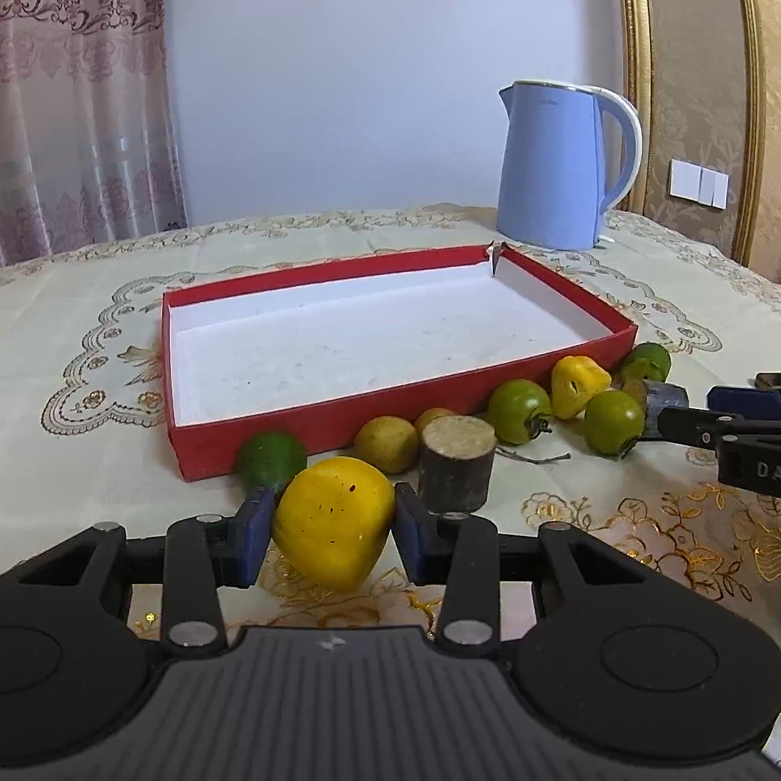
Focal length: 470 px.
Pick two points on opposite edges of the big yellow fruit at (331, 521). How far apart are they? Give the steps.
Actual size ≈ 4.2 cm
Edge pixels: (312, 586), (352, 457)
Size in the image = √((352 − 312)² + (586 − 457)²) = 135 px
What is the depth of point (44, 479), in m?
0.223
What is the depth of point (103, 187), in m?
1.063
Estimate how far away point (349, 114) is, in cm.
113.1
